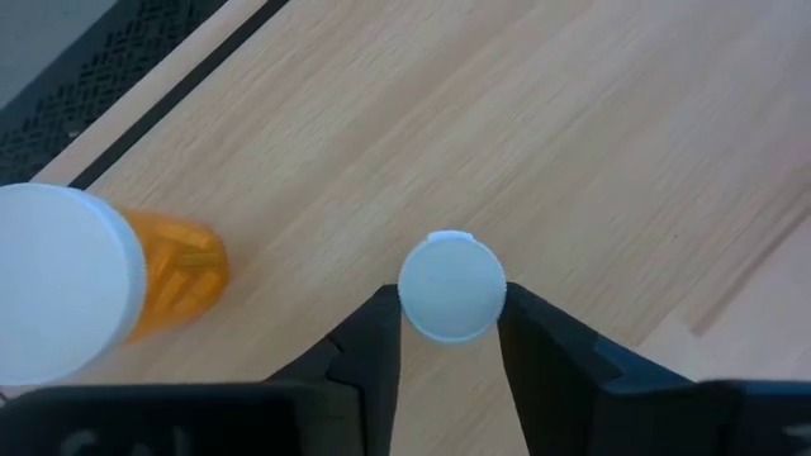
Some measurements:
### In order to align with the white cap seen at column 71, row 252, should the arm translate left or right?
My answer: left.

